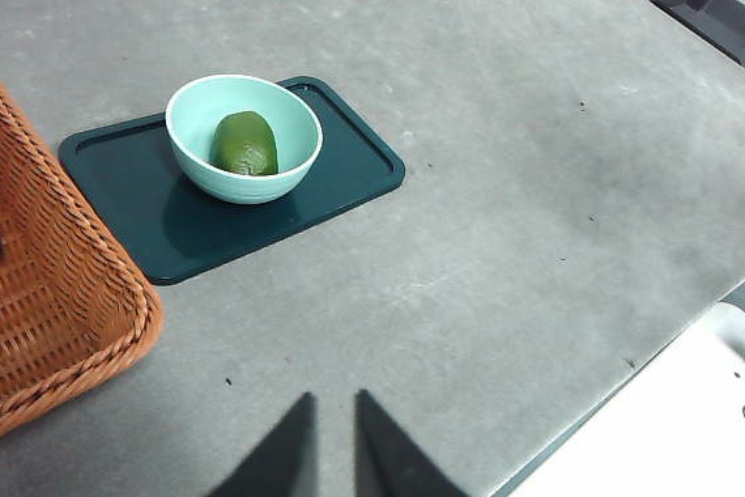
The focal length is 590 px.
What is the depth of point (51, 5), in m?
0.583
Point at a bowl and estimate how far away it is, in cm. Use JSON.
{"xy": [198, 107], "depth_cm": 47.4}
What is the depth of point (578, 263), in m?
0.531
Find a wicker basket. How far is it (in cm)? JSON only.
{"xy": [8, 344], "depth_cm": 36.4}
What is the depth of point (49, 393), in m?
0.299
